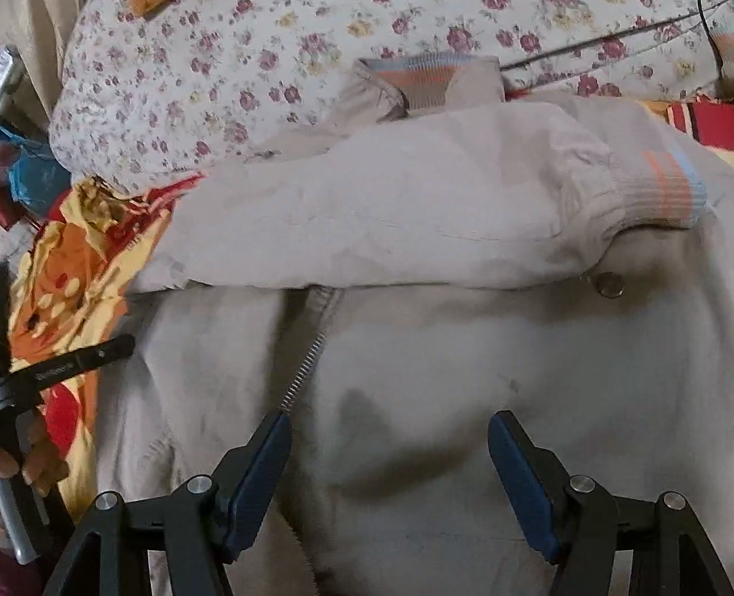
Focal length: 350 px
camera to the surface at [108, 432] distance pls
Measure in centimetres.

The surface at [108, 432] sits about 20 cm away.

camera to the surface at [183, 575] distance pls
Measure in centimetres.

The surface at [183, 575] sits about 4 cm away.

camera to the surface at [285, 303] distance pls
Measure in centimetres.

The surface at [285, 303] sits about 18 cm away.

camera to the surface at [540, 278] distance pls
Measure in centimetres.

The surface at [540, 278] sits about 14 cm away.

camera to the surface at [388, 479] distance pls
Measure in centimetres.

The surface at [388, 479] sits about 12 cm away.

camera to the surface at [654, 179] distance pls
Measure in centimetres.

The surface at [654, 179] sits about 11 cm away.

